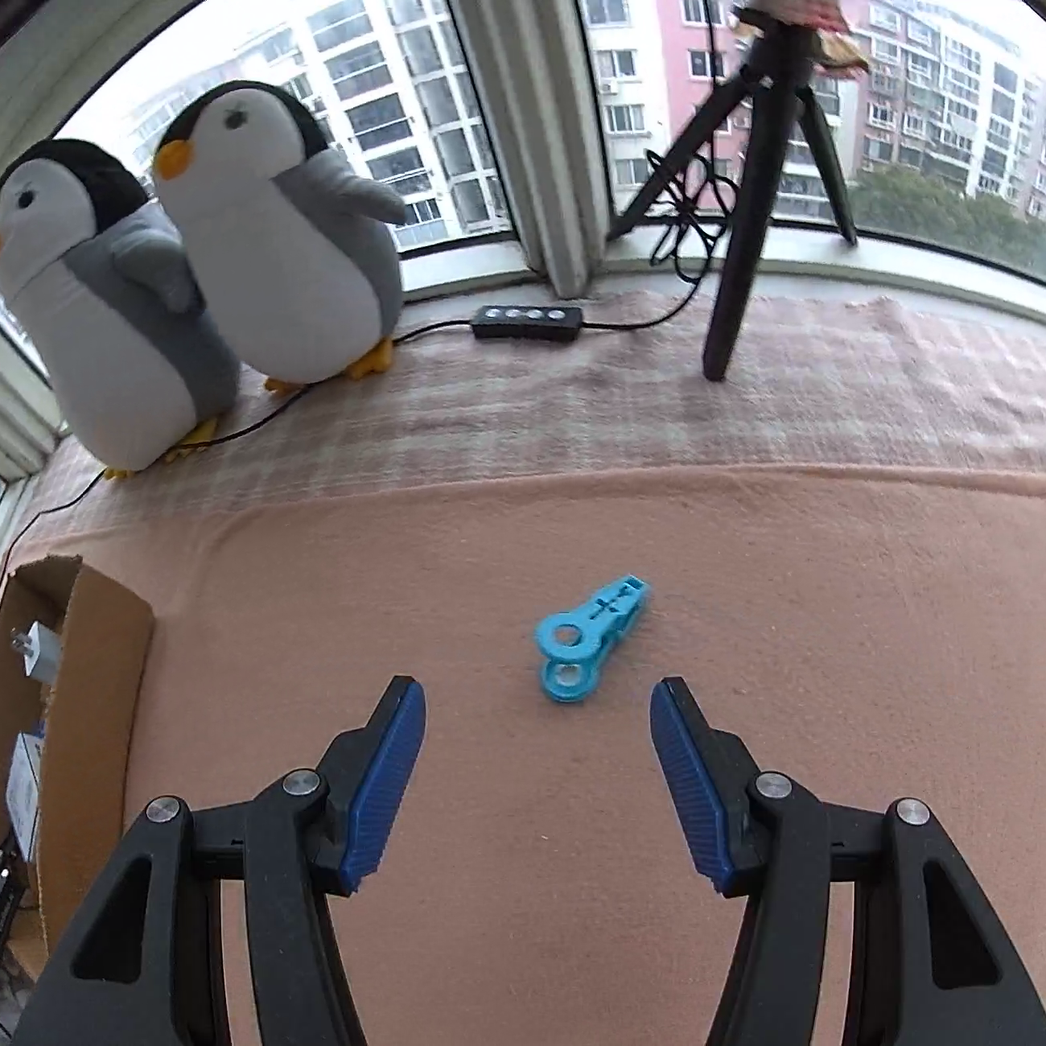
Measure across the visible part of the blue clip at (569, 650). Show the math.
Actual size ≈ 4.6 cm
Endpoints: (545, 691), (612, 582)
Apparent size = √((612 - 545)² + (691 - 582)²) = 128 px
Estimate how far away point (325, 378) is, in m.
0.293
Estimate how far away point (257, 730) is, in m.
0.194
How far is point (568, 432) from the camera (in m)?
0.233
